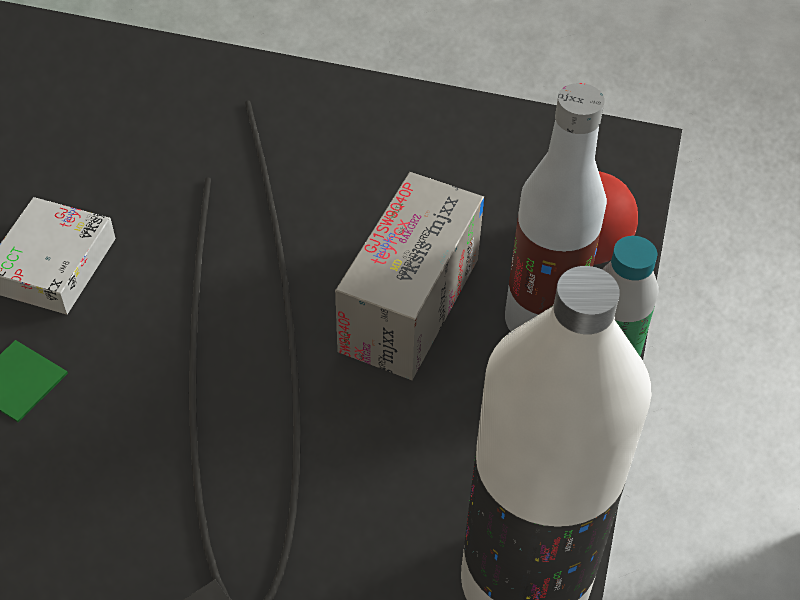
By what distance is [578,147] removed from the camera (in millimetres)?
807

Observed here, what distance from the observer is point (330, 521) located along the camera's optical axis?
0.860 m

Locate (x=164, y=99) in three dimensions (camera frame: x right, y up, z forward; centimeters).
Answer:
(-21.5, 18.3, 112.3)

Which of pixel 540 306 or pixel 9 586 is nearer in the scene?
pixel 9 586

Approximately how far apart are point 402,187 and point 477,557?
314 millimetres

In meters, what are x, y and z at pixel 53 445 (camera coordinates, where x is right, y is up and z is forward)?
(-0.252, -0.106, 0.894)

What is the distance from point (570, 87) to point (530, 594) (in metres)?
0.324

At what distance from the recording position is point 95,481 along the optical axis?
876 millimetres

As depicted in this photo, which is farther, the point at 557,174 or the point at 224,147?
the point at 224,147

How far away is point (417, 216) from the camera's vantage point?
36.81 inches

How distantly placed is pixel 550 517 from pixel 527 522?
16mm

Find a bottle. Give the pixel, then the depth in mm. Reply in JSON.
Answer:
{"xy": [558, 207], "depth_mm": 840}

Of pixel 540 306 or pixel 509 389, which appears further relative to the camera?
pixel 540 306

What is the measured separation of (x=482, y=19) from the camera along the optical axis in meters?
2.196

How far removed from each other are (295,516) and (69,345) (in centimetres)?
23.5

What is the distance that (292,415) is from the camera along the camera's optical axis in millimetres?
913

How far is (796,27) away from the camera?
86.50 inches

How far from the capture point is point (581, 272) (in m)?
0.599
